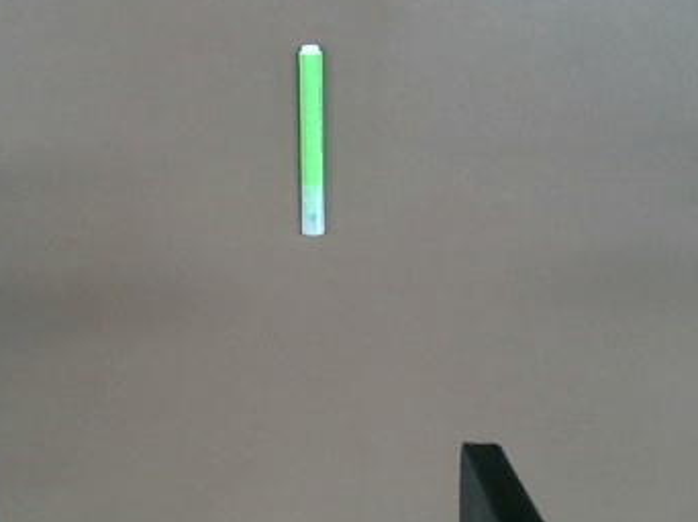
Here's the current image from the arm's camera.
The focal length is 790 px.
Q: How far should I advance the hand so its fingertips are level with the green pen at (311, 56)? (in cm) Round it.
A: Around 39 cm.
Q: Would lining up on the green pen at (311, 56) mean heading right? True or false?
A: True.
